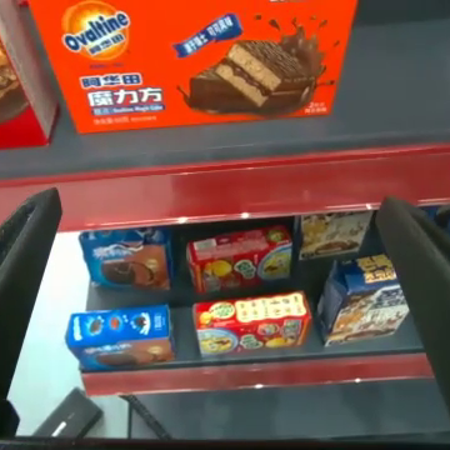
**I need the image direction: is the red box located at [259, 323] up or down from the orange cardboard box located at [201, 61] in this shot?**
down

**Tell me whether the red box located at [259, 323] has to head closer to the camera or farther from the camera to reach the orange cardboard box located at [201, 61].**
closer

